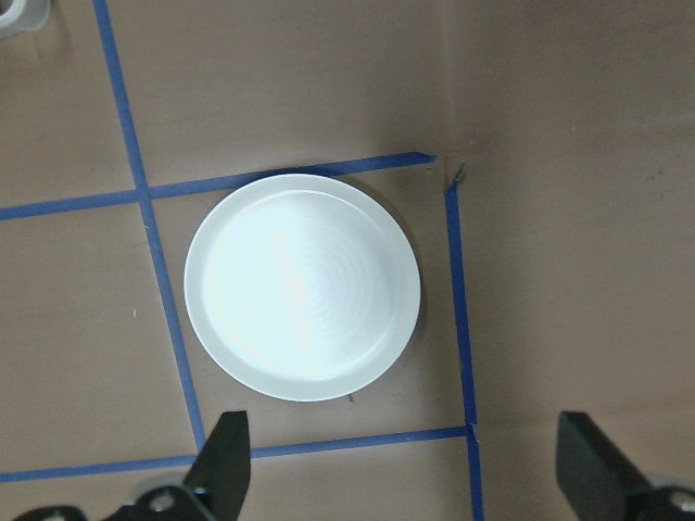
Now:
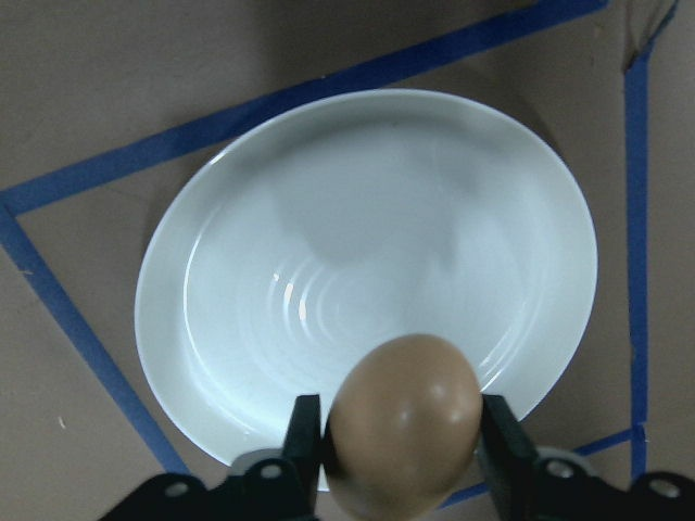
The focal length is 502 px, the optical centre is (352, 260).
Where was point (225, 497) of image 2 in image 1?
on the gripper
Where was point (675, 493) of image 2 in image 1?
on the gripper
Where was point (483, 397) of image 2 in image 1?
on the gripper
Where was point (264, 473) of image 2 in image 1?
on the gripper
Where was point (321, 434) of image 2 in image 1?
on the gripper
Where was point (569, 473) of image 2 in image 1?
on the gripper
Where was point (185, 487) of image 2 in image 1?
on the gripper
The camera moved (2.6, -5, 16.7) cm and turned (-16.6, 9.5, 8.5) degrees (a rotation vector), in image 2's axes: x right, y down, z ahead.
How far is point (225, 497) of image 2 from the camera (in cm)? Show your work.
Same point in image 1: it moves with the camera, so can't triangulate
Depth ≈ 10.2 cm
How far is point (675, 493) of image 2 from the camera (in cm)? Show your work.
Same point in image 1: it moves with the camera, so can't triangulate
Depth ≈ 9.7 cm
